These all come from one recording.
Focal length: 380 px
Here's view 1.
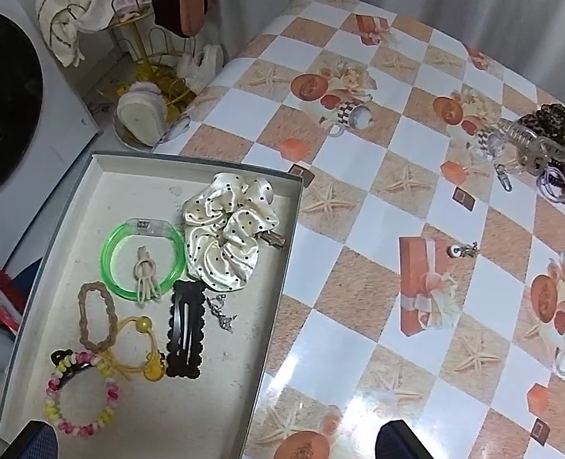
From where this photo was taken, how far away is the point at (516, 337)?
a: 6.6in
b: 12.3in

b

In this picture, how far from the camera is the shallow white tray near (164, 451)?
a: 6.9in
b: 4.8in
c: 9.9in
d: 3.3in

c

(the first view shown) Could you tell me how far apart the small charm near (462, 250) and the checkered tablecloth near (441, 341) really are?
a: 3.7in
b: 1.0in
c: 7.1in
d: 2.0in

a

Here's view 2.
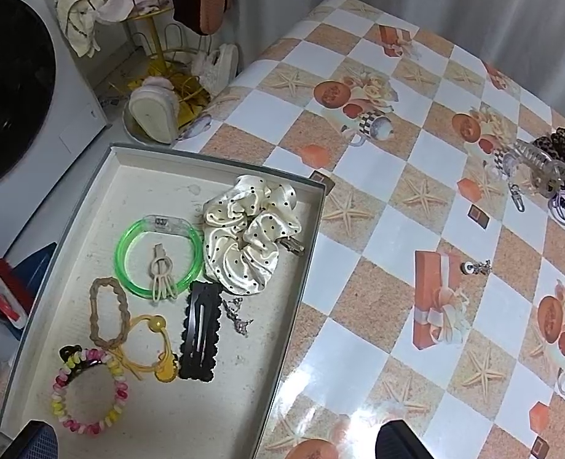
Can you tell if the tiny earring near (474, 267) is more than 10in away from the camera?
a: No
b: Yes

b

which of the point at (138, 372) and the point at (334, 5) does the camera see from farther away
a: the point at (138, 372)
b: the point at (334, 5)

b

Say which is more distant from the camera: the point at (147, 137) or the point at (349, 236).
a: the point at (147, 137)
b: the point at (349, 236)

a

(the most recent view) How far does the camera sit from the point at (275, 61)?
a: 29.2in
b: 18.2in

b

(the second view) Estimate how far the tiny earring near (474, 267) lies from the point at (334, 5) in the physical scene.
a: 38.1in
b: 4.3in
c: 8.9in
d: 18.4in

d

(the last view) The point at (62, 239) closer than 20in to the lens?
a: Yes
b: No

a

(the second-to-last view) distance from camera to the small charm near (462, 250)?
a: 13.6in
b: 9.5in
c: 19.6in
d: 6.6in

a

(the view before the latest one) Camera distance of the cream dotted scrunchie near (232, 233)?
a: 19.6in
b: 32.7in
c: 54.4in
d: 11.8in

d

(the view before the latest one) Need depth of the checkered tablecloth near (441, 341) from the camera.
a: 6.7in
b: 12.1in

b

